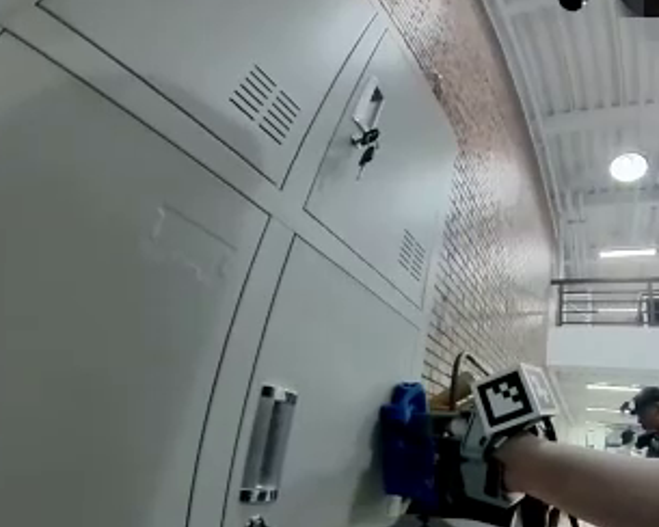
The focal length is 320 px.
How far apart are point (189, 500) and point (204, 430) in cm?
5.5

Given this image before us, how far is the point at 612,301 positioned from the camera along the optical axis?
3.991 m

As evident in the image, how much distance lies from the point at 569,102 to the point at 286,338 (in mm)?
5210

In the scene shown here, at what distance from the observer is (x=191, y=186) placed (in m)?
0.271

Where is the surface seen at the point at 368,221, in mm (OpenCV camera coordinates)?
(49, -55, 433)

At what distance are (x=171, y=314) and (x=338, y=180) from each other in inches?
9.49

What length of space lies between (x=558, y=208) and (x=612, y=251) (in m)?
1.240

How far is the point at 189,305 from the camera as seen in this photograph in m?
0.252

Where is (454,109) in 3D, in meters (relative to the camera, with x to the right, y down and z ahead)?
(0.754, -1.051, 2.058)

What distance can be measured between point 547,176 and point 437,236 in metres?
5.114

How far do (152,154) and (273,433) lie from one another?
24.8cm

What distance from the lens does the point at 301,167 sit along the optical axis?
1.185ft

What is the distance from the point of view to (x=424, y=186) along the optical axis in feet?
1.914

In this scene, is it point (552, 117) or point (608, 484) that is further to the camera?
point (552, 117)

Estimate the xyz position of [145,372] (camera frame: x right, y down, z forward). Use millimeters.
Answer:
(-131, 68, 217)

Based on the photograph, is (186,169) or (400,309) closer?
(186,169)

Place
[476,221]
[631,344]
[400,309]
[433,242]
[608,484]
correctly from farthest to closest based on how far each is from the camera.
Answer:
[631,344]
[476,221]
[433,242]
[400,309]
[608,484]

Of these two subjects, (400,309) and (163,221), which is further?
(400,309)

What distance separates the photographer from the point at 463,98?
2233mm

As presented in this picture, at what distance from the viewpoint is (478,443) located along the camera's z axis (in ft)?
0.951

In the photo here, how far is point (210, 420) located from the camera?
0.240 m

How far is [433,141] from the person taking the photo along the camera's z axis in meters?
0.637

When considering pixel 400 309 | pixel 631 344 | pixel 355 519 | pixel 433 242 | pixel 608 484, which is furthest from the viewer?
pixel 631 344
